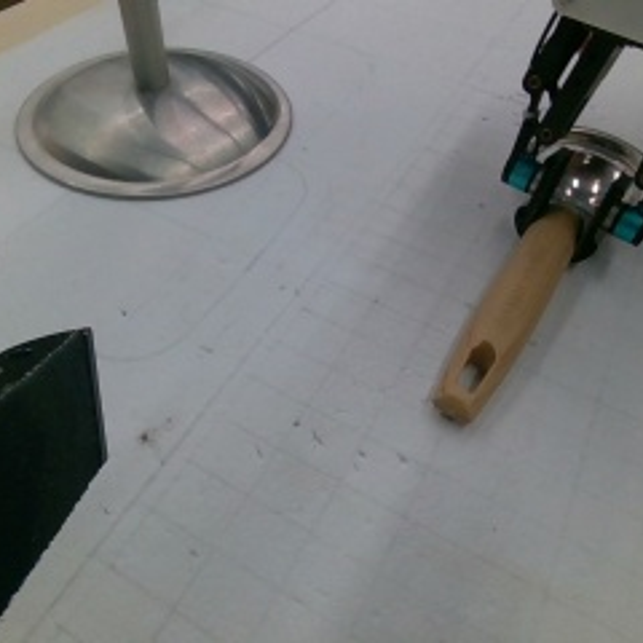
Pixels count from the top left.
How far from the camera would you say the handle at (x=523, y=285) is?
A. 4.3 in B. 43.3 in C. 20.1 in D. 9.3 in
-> D
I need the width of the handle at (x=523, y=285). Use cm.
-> 2.2 cm
